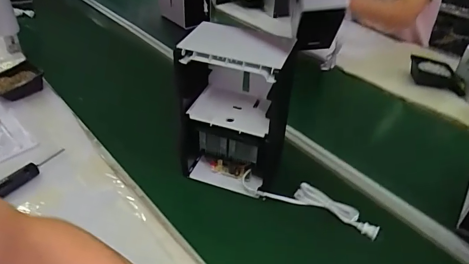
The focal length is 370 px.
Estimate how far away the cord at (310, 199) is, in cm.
85.6
